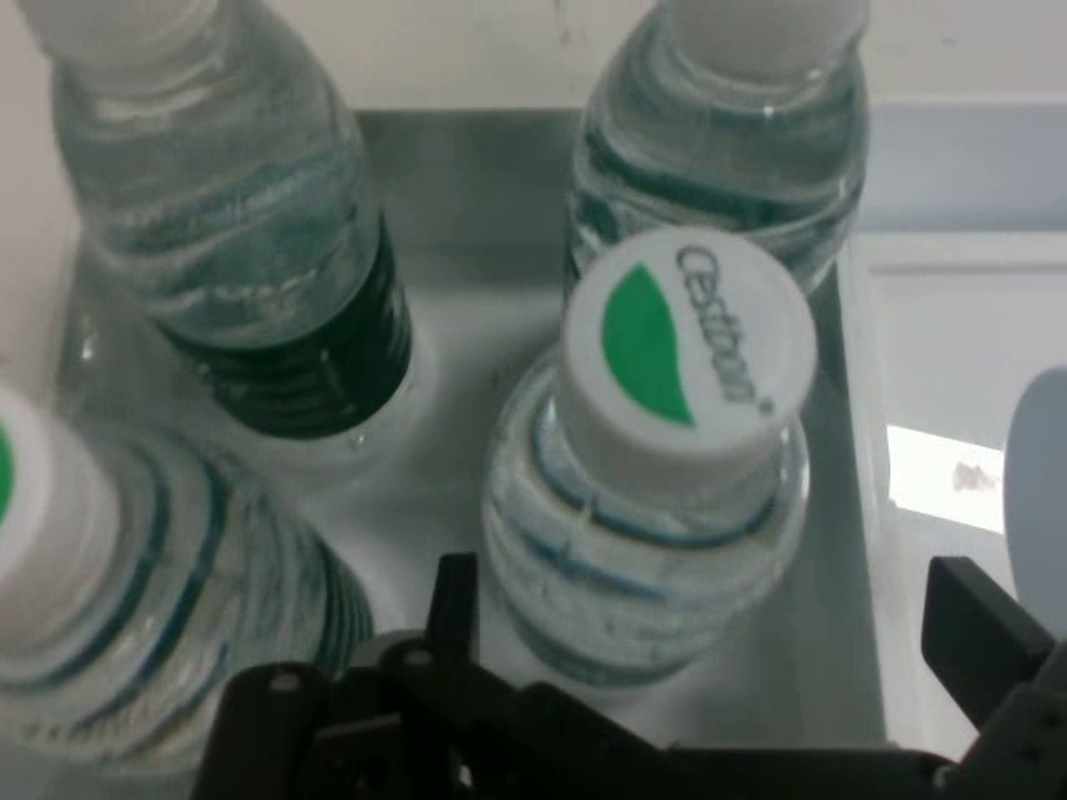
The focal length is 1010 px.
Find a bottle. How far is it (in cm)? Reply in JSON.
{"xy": [157, 575], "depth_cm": 14.7}
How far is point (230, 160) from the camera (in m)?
0.187
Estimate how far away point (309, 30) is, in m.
0.362
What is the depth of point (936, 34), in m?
0.352
